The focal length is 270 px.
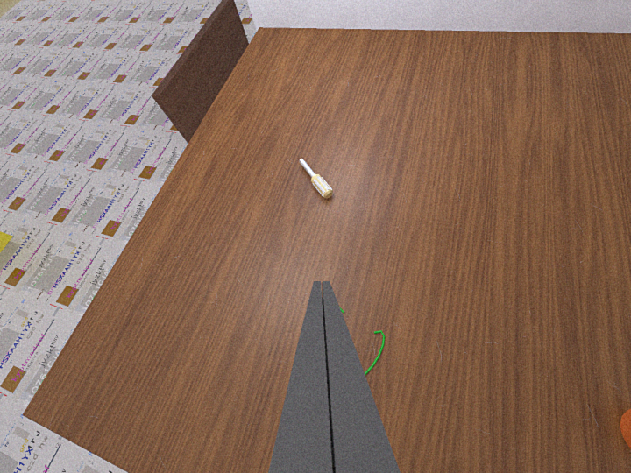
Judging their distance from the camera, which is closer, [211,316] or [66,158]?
[211,316]

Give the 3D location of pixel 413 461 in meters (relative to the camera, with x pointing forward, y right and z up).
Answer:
(0.327, 0.116, -0.267)

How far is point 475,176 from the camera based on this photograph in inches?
18.77

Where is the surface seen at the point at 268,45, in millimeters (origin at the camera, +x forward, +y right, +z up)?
(734, -125, 509)

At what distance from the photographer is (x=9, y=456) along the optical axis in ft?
3.607

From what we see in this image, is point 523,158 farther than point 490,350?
Yes

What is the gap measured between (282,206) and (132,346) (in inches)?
13.12

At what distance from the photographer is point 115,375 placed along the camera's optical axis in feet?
1.382

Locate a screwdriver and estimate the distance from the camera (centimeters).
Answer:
(317, 181), 49.7 centimeters

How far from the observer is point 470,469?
0.316 m

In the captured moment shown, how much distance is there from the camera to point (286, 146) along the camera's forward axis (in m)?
0.571

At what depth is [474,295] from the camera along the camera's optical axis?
39.5 cm

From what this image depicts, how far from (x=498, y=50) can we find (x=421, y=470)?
786 millimetres

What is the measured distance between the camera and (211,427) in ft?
1.223

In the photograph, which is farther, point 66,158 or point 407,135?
point 66,158

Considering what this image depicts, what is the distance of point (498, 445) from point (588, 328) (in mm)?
192

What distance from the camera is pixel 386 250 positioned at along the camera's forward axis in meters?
0.443

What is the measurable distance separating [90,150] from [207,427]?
7.090 feet
